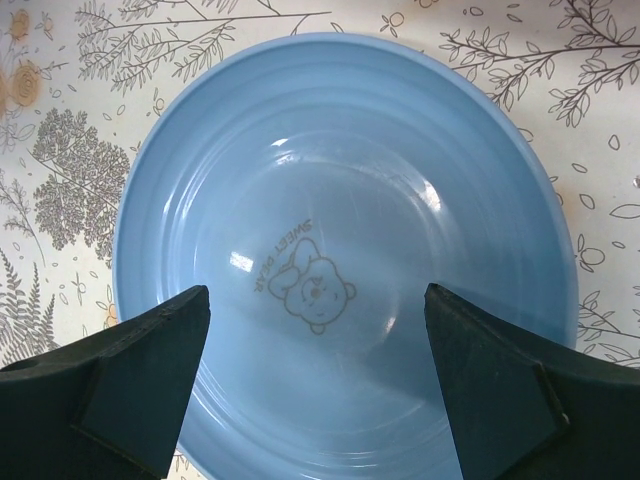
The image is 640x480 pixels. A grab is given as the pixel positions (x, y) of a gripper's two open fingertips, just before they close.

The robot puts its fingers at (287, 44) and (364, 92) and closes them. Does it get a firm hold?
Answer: No

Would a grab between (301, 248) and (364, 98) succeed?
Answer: No

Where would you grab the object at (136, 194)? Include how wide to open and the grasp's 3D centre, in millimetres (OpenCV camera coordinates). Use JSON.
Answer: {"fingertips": [[295, 28], [299, 115]], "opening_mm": 37, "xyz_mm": [-10, -74, 169]}

